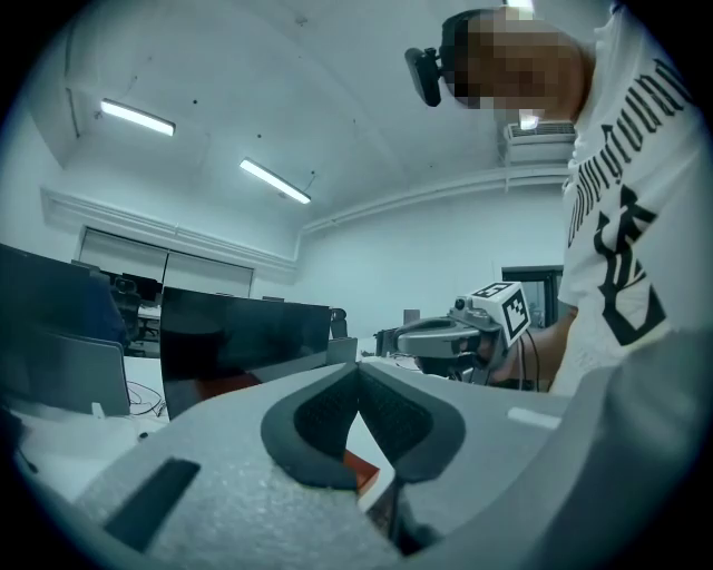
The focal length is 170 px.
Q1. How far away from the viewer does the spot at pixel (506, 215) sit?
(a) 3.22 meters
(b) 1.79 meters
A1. b

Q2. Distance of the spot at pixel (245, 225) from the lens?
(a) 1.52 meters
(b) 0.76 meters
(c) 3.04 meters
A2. c

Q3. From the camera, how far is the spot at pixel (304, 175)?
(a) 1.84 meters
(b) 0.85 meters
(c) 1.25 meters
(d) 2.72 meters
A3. d

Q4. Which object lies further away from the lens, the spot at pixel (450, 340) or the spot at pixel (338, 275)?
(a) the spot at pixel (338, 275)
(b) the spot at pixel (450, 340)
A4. a

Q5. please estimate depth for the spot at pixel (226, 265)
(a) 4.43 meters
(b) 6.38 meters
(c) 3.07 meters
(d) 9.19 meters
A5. c

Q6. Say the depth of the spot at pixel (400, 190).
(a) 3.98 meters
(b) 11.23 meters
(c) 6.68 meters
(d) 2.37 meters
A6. d

